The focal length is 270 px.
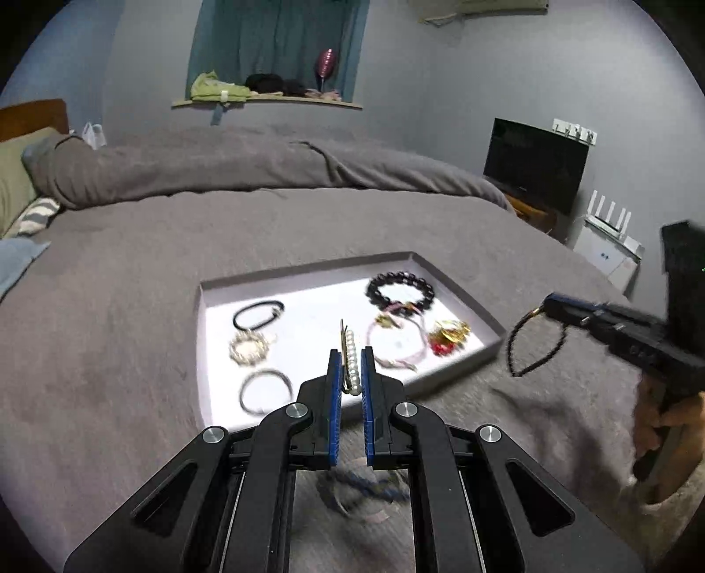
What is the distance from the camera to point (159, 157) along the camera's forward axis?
61.5 centimetres

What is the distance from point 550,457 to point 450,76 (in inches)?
108.55

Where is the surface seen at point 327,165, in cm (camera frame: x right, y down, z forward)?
(-7.4, -36.9, 73.1)

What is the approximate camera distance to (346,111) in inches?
79.90

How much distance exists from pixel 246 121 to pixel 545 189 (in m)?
2.210

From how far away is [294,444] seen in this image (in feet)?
0.216

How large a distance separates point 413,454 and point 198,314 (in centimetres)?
25.7

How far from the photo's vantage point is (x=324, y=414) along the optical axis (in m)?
0.077

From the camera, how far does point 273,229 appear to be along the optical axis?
0.479 meters

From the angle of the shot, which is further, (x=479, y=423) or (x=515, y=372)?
(x=515, y=372)

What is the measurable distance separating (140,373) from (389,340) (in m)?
0.260

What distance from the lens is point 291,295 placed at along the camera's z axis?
1.074ft

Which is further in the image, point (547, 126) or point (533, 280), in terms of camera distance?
point (547, 126)

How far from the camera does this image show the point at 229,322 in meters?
0.275

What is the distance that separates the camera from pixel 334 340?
274 mm

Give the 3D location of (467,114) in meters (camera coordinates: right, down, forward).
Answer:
(0.964, -1.479, 1.776)
